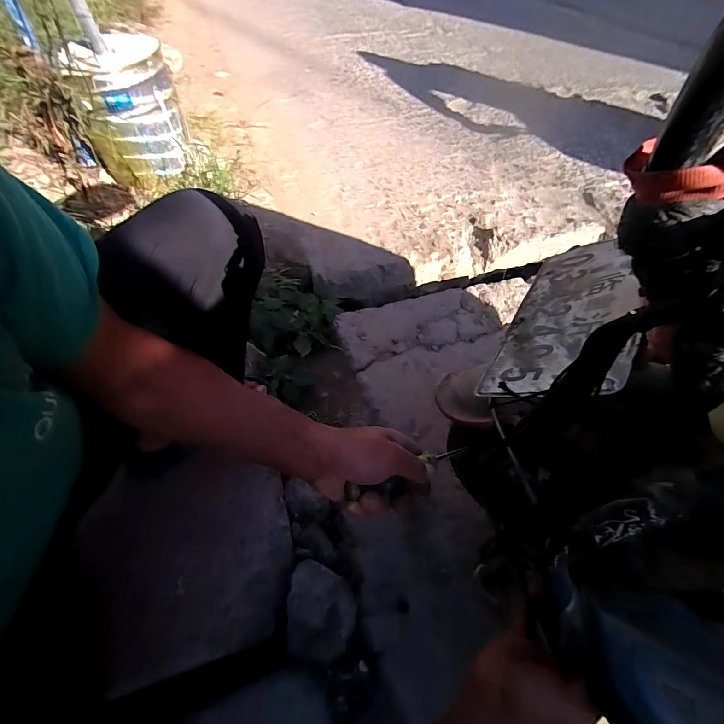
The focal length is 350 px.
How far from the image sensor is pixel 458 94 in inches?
70.77

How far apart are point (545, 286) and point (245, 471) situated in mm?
553

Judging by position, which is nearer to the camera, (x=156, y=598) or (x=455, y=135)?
(x=156, y=598)

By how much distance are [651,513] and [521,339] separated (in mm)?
136

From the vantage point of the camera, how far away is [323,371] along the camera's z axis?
79.6 centimetres

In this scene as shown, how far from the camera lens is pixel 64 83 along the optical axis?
2.720ft

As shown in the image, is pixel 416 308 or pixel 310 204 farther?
pixel 310 204

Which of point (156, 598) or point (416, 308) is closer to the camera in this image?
point (156, 598)

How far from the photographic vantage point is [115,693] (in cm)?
47.8

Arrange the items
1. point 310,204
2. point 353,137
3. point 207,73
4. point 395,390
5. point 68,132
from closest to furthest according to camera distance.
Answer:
point 395,390, point 68,132, point 310,204, point 353,137, point 207,73

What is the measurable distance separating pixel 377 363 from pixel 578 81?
2.295m

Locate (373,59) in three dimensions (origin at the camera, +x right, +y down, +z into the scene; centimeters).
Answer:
(7.1, -190.7, 218.9)

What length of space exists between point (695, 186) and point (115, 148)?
51.44 inches

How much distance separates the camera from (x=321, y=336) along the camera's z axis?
869 millimetres

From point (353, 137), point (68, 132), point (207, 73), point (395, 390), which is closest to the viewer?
point (395, 390)

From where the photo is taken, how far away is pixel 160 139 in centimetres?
101.5

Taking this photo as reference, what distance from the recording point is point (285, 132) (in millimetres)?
1525

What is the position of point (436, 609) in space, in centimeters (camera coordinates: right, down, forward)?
(11.3, 37.4, 52.5)

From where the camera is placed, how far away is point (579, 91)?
1.958 meters

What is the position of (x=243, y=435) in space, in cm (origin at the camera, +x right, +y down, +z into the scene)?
(-11.4, 7.1, 33.4)

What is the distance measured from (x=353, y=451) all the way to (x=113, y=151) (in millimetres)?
1186

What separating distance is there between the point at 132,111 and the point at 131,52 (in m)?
0.179

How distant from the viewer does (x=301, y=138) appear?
4.929ft
